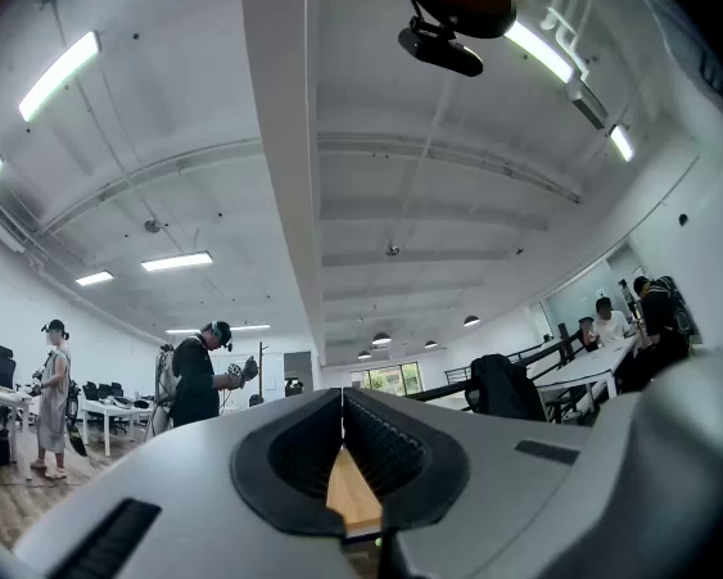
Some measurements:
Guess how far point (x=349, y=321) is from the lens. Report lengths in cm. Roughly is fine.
650
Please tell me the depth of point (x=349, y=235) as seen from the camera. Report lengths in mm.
3564
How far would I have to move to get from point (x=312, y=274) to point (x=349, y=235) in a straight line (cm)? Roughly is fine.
190
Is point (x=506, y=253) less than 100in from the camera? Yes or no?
No.
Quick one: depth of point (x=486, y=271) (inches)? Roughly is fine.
227
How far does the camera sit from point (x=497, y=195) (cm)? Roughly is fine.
308
